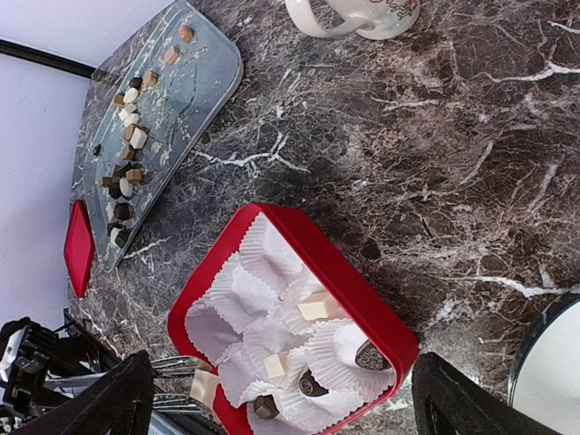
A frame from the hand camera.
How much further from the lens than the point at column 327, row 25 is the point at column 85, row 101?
0.456 m

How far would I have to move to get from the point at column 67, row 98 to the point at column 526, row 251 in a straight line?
1.057 m

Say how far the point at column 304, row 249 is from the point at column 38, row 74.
0.952 m

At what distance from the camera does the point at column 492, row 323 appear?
0.181 m

